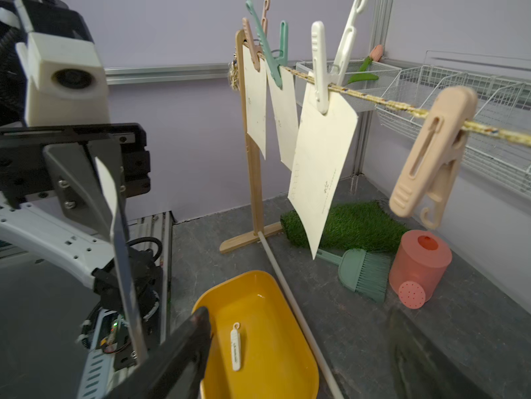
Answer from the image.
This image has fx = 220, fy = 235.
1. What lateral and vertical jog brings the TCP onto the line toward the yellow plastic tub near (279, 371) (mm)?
left: 30 / down: 345
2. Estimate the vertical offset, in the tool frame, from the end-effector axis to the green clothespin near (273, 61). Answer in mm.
up: 100
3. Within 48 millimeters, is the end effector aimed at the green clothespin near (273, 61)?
no
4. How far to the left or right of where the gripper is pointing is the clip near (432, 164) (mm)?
right: 60
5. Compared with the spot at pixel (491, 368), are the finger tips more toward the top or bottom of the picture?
top
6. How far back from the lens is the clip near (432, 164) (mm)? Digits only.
100
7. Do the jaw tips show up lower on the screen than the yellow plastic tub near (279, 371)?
no
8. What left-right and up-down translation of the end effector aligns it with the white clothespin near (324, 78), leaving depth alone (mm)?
right: 21 / up: 85
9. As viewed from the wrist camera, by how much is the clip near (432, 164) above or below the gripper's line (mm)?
up: 54
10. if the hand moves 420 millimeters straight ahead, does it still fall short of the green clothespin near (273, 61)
no
